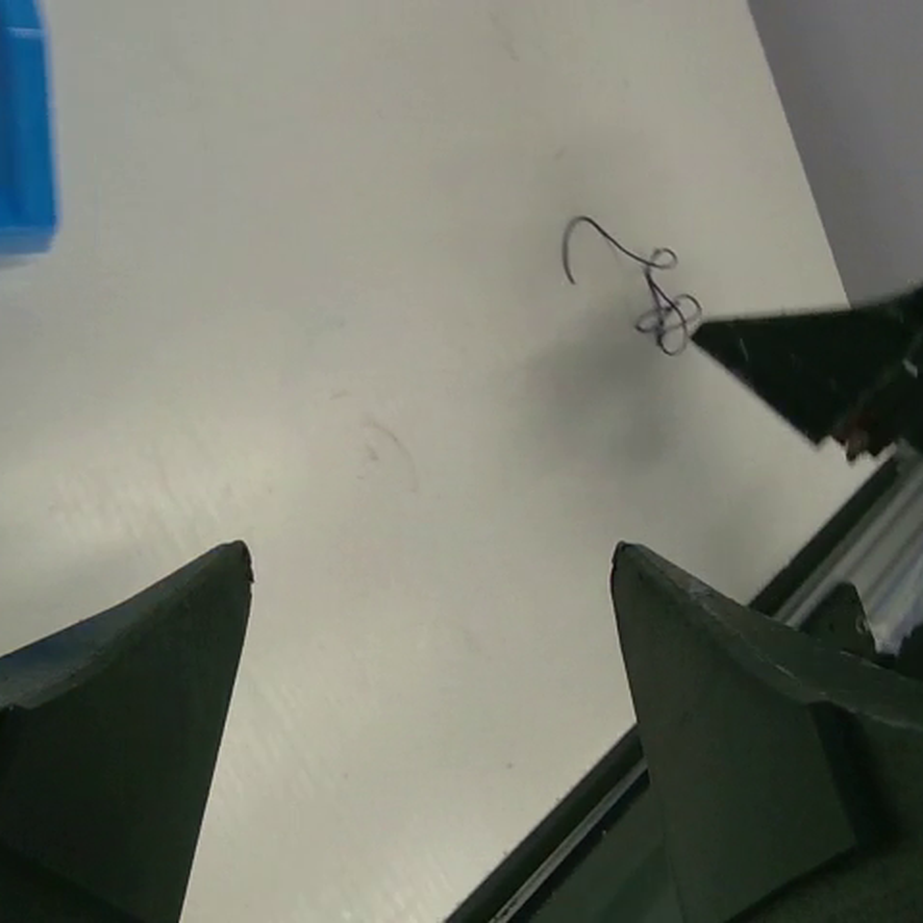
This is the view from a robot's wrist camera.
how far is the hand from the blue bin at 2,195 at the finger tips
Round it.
22 cm
